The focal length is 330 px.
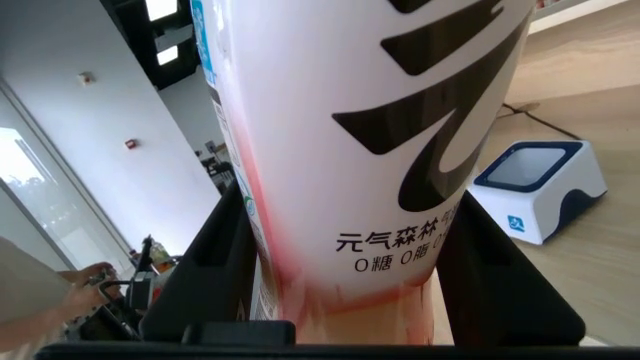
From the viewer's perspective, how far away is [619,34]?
0.53 m

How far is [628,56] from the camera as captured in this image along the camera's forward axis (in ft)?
1.77

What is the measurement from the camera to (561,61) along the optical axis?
0.63 metres

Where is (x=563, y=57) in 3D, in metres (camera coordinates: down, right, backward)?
(-0.238, 0.469, -0.620)

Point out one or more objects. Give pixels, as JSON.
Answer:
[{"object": "bottle", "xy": [350, 149]}]

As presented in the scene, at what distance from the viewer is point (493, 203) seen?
15.39 inches

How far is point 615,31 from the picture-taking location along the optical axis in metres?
0.53

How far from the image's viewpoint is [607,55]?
562 mm

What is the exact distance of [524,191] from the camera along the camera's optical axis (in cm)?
35.0

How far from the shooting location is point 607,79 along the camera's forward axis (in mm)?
589
